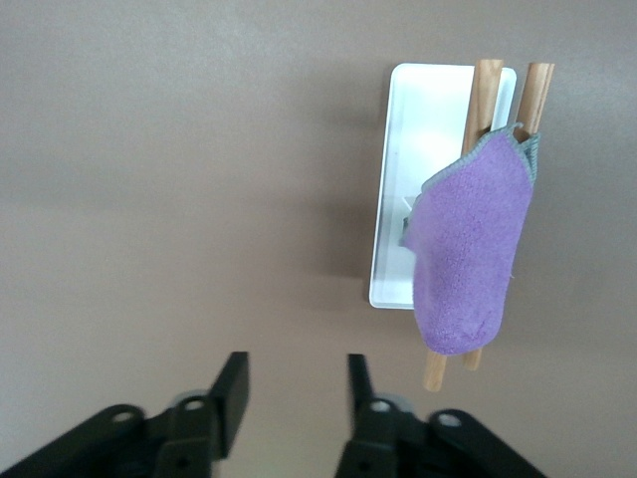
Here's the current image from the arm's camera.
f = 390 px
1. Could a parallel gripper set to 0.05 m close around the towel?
No
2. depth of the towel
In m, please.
0.248 m
